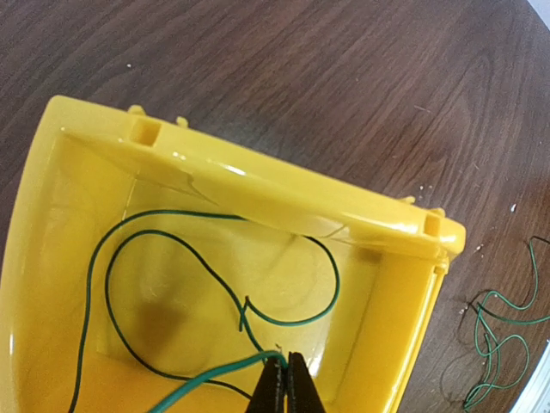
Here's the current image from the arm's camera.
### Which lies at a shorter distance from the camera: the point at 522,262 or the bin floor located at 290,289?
bin floor located at 290,289

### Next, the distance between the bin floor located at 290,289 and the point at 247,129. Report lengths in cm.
8.8

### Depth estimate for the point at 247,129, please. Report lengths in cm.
15.1

